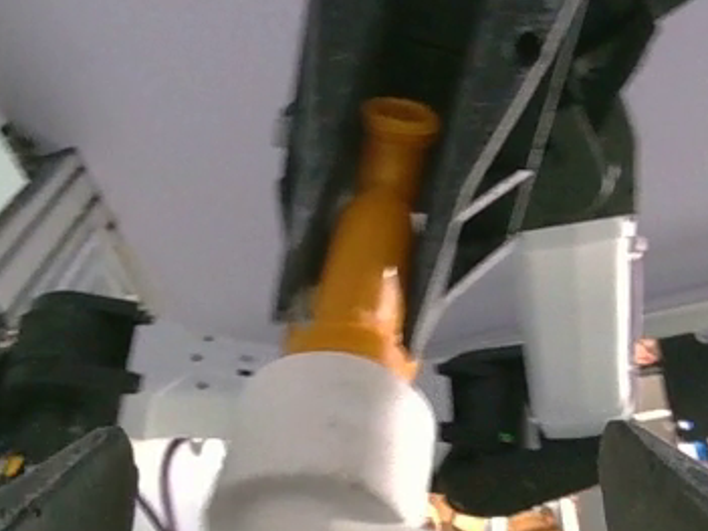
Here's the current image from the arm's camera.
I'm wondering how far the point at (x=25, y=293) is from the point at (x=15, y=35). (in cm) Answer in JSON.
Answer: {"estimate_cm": 22.3}
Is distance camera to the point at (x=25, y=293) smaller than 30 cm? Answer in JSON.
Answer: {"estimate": false}
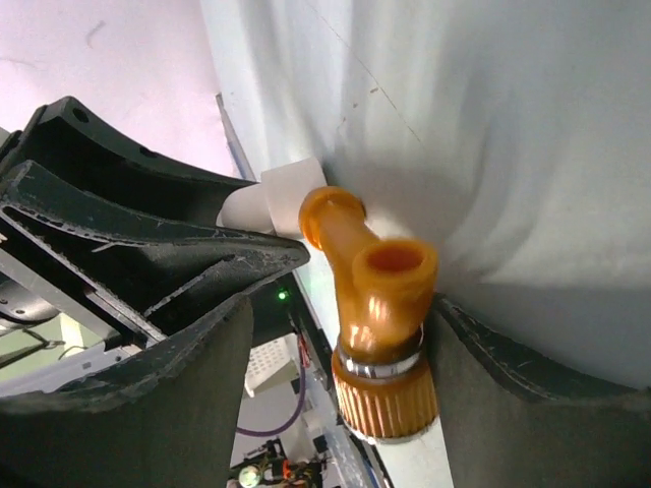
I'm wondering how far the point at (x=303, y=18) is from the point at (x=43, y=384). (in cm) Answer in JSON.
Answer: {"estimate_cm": 42.2}
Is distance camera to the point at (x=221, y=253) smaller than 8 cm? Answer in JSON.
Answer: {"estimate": false}
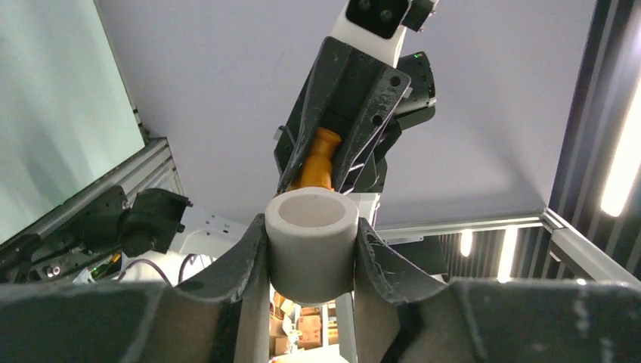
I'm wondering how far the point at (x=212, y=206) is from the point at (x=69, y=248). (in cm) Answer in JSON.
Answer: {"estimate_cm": 39.9}
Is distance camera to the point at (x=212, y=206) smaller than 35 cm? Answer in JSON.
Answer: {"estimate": false}
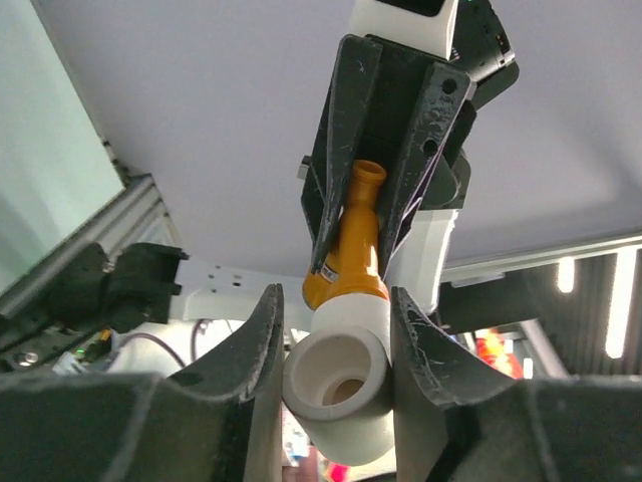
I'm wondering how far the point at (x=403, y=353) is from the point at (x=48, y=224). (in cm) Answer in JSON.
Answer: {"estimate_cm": 56.5}
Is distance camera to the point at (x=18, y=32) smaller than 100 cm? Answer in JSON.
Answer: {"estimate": true}
